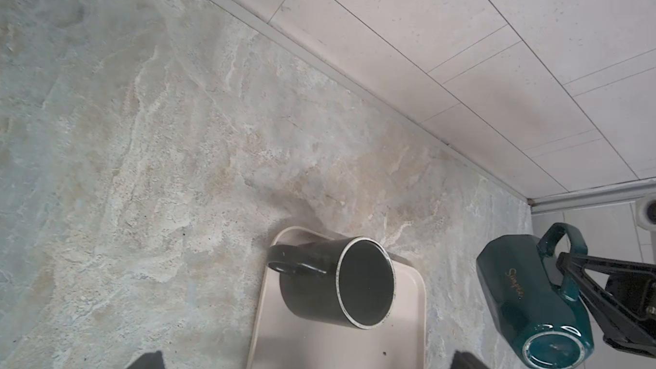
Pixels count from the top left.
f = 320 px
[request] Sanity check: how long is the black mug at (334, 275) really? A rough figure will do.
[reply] 121 millimeters
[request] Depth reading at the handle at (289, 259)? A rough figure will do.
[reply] 293 millimeters
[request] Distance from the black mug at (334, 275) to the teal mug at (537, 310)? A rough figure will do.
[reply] 186 millimeters
